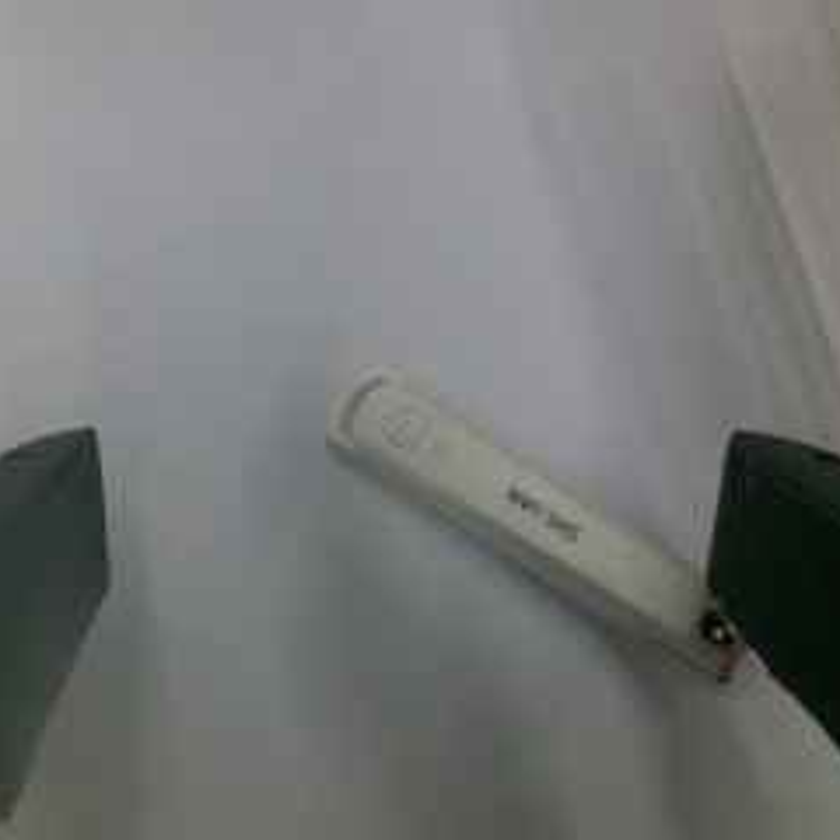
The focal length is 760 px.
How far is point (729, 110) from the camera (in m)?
0.138
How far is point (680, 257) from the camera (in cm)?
13.3
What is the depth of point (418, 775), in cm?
11.9
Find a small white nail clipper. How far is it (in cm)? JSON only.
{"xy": [533, 523], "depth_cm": 11.5}
